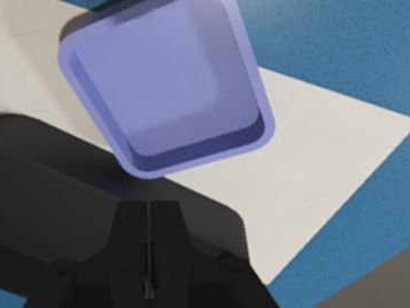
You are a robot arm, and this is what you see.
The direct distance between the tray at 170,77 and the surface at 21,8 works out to 4.7 inches.
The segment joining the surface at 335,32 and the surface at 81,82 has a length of 7.3 inches.
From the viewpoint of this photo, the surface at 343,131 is 13.2 inches away.
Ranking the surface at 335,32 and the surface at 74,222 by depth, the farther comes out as the surface at 74,222.
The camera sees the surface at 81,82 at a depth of 10.6 inches.
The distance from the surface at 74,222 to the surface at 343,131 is 10.9 inches.
